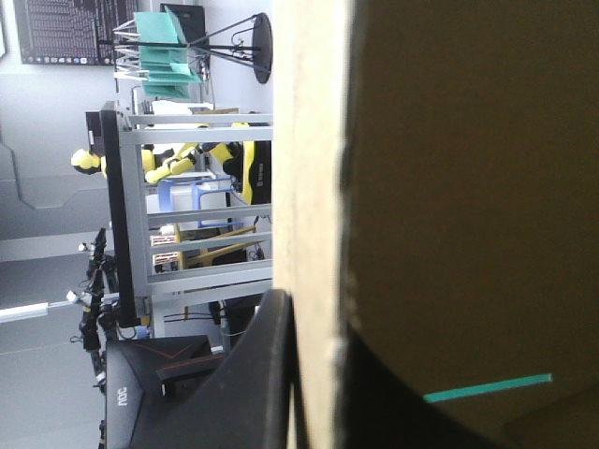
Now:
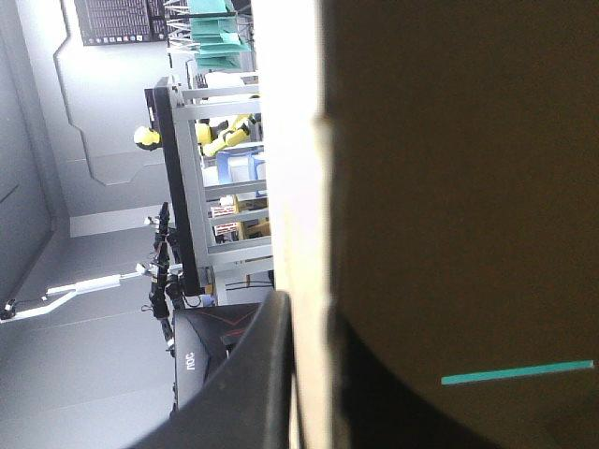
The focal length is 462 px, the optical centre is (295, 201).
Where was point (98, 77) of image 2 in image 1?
[36, 96]
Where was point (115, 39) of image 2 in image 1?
[57, 60]
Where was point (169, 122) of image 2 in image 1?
[116, 145]
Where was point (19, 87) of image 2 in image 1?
out of view
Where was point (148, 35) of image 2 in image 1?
[93, 58]
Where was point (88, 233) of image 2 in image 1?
[12, 259]
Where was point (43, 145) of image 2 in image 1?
out of view
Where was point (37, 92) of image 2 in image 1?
out of view
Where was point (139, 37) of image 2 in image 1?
[84, 60]
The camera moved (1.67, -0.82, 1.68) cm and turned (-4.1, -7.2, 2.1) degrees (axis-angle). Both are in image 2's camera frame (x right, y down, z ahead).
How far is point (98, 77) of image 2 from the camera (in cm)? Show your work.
In image 1: (36, 96)
Lens distortion: small
With the camera's turn undone = (36, 96) rotated by (4.1, 7.2, -2.1) degrees = (100, 76)
Parallax in x = 100 − 98 = 2 px, too small to triangulate
Estimated depth ≈ 441.1 cm
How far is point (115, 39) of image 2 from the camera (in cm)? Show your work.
In image 1: (57, 60)
Lens distortion: small
With the camera's turn undone = (57, 60) rotated by (4.1, 7.2, -2.1) degrees = (117, 40)
Parallax in x = 117 − 115 = 2 px, too small to triangulate
Estimated depth ≈ 433.8 cm
